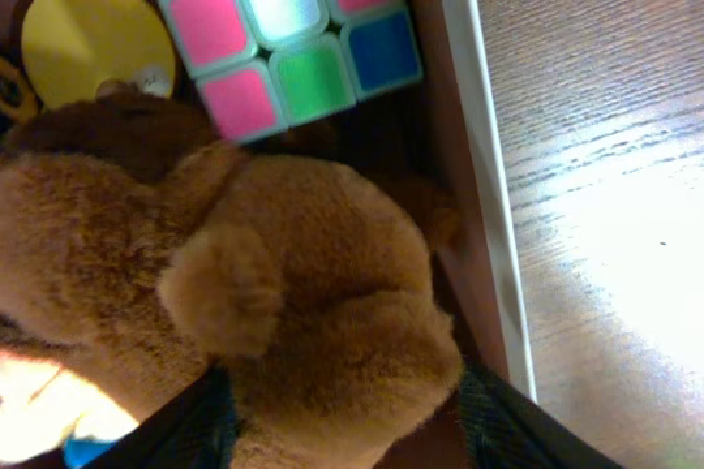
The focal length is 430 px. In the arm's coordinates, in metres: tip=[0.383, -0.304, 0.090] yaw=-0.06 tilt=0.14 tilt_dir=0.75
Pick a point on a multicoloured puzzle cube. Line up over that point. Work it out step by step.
Multicoloured puzzle cube: pixel (288, 59)
Spot straight below the gripper: (328, 235)
Error right in the image ≈ -0.012 m
Error up in the image ≈ 0.069 m
Image right, in the arm's axes = (cos(yaw), sin(yaw)) = (cos(-0.06), sin(-0.06)) = (0.998, -0.060)
Image up, in the arm's axes = (-sin(yaw), cos(yaw)) = (0.060, 0.998)
Move = error right × image right + error up × image up = -0.012 × (0.998, -0.060) + 0.069 × (0.060, 0.998) = (-0.008, 0.070) m
New position = tip + move = (0.383, -0.304) + (-0.008, 0.070) = (0.375, -0.234) m
Length of the move = √((-0.008)² + 0.070²) = 0.070 m
Lined up before the move (within 0.02 m)? 0.070 ≥ 0.02, so no
